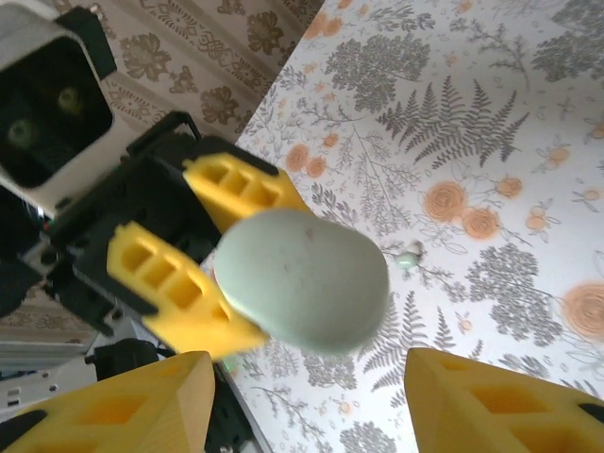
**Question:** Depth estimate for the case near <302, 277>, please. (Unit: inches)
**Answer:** Estimated at 4.2 inches.

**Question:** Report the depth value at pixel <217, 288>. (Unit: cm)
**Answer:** About 12.5 centimetres from the camera.

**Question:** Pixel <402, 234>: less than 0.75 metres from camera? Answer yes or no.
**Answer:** yes

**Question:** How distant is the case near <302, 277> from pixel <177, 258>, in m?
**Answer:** The distance is about 0.050 metres.

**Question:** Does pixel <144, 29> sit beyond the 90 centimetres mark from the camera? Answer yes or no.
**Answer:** no

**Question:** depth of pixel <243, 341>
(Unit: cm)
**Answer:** About 12.1 centimetres.

